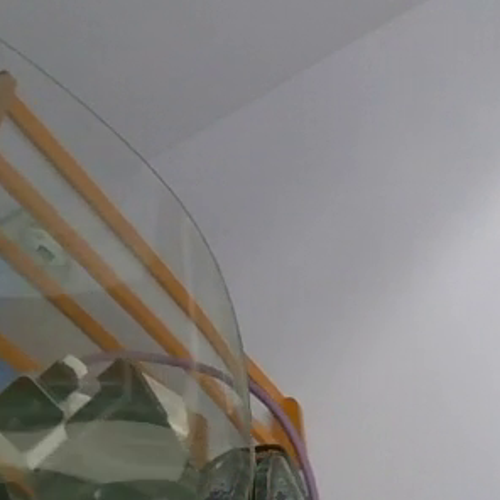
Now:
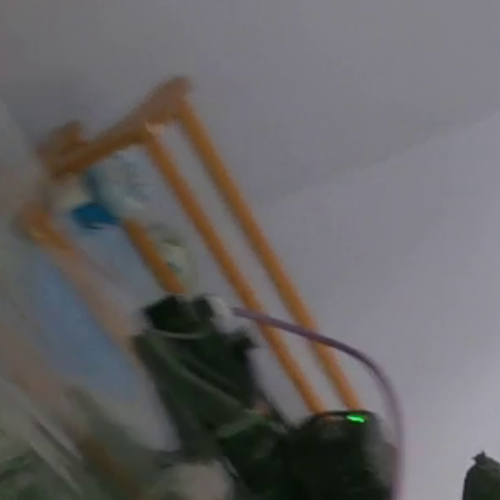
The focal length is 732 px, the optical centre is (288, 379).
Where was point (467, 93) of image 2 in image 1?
[311, 33]
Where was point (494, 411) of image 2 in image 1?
[387, 348]
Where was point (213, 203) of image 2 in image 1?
[66, 199]
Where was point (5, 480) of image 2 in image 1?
on the gripper
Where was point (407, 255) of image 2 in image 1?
[280, 206]
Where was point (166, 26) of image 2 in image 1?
out of view
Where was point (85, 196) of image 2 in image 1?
out of view
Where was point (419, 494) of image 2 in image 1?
[330, 439]
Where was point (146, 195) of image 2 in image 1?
out of view
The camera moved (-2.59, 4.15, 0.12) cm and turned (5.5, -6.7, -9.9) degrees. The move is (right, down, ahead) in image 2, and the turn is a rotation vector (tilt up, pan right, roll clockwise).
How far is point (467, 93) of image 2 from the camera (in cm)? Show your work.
Same point in image 1: (311, 33)
Lens distortion: small
Corrected for the turn = (311, 33) rotated by (-5.5, 6.7, 9.9) degrees = (447, 127)
Shift in y = 127 - 93 = 34 px
Pixels from centre = 127 - 379 = -252 px
Depth = (focal length · move down - pixels from centre · move ahead) / shift = (732 · 4.15 - (-252) · 0.12) / 34 = (3037.8 - (-30.24)) / 34 = 3068.04 / 34 = 90.2 cm
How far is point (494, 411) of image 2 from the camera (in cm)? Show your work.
Same point in image 1: (387, 348)
Lens distortion: small
Corrected for the turn = (387, 348) rotated by (-5.5, 6.7, 9.9) degrees = (474, 444)
Shift in y = 444 - 411 = 33 px
Pixels from centre = 444 - 379 = 65 px
Depth = (focal length · move down - pixels from centre · move ahead) / shift = (732 · 4.15 - 65 · 0.12) / 33 = (3037.8 - 7.8) / 33 = 3030 / 33 = 91.8 cm
